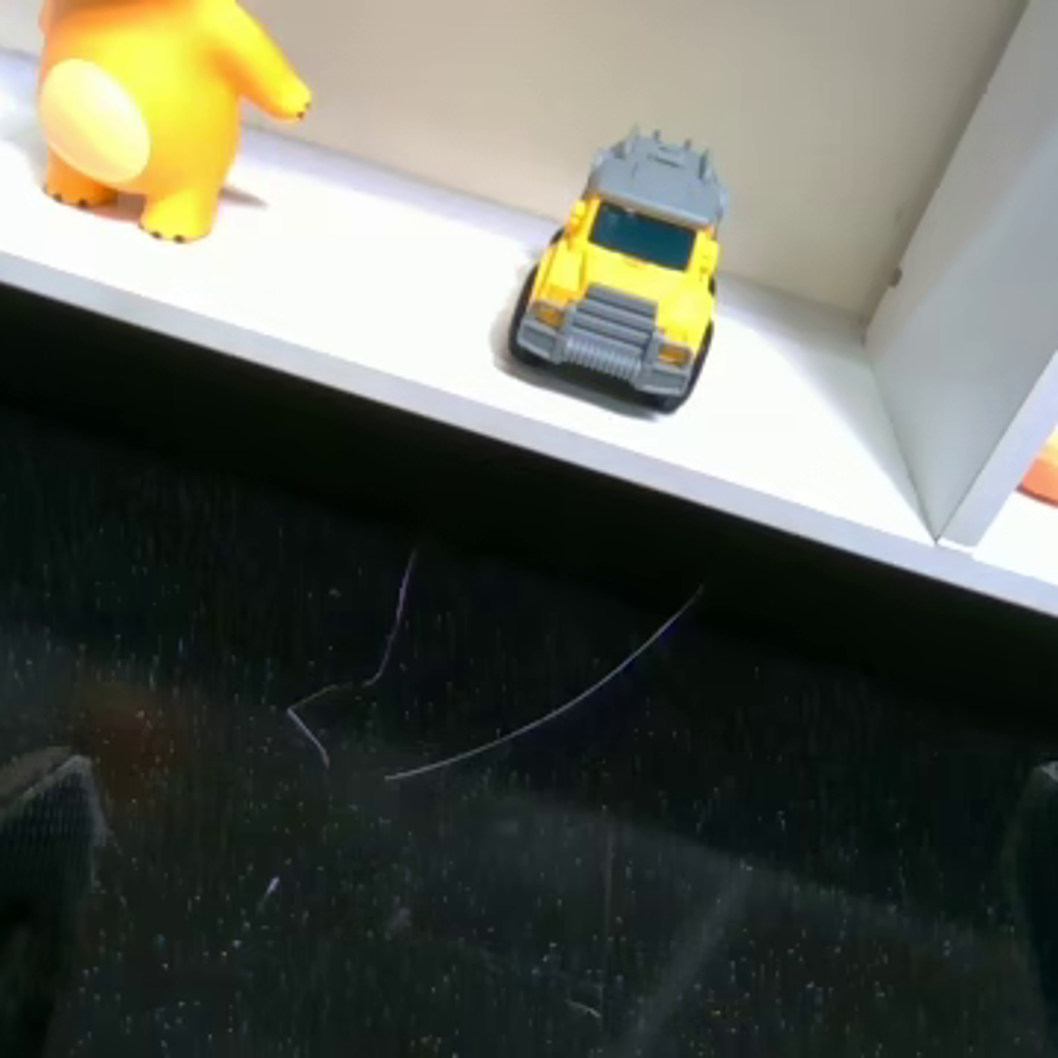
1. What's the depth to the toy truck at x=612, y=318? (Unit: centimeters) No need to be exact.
around 29 centimeters
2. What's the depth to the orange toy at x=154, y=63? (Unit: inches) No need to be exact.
around 12 inches
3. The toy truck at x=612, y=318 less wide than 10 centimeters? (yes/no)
yes
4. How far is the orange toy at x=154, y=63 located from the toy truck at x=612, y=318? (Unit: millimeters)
around 169 millimeters
